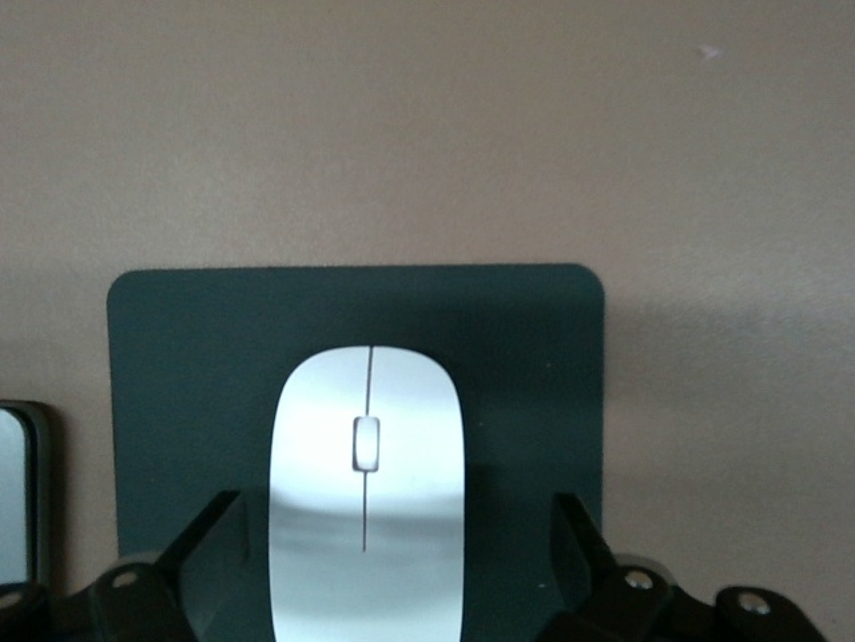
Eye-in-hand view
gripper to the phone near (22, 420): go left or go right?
Left.

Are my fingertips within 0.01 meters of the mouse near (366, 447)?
No.

